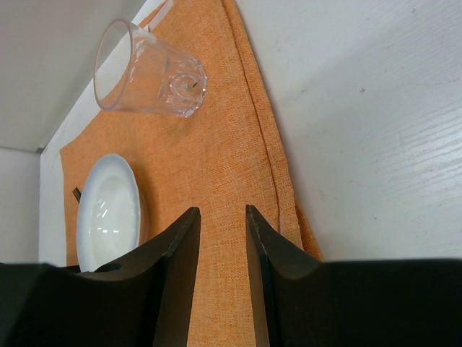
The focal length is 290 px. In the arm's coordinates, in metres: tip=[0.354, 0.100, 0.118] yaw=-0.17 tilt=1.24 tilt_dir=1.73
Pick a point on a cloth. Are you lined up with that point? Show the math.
Cloth: at (217, 160)
Spot straight below the gripper: (291, 218)
Gap right in the picture: about -0.079 m
Gap up in the picture: about 0.059 m
Picture right, in the arm's axes = (cos(yaw), sin(yaw)) = (cos(-0.17), sin(-0.17)) = (0.986, -0.169)
Picture up, in the arm's axes = (-sin(yaw), cos(yaw)) = (0.169, 0.986)
Move = gap right * picture right + gap up * picture up = -0.079 * (0.986, -0.169) + 0.059 * (0.169, 0.986) = (-0.068, 0.072) m
Target = tip + move = (0.354, 0.100) + (-0.068, 0.072) = (0.286, 0.172) m
Length of the move = sqrt((-0.068)^2 + 0.072^2) = 0.099 m
Lined up (within 0.02 m)? 0.099 >= 0.02, so no
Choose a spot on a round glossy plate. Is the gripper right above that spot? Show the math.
Round glossy plate: at (110, 211)
Spot straight below the gripper: (291, 218)
Gap right in the picture: about -0.287 m
Gap up in the picture: about 0.029 m
Picture right, in the arm's axes = (cos(yaw), sin(yaw)) = (cos(-0.17), sin(-0.17)) = (0.986, -0.169)
Picture up, in the arm's axes = (-sin(yaw), cos(yaw)) = (0.169, 0.986)
Move = gap right * picture right + gap up * picture up = -0.287 * (0.986, -0.169) + 0.029 * (0.169, 0.986) = (-0.278, 0.077) m
Target = tip + move = (0.354, 0.100) + (-0.278, 0.077) = (0.076, 0.177) m
Length of the move = sqrt((-0.278)^2 + 0.077^2) = 0.288 m
Lined up (within 0.02 m)? 0.288 >= 0.02, so no
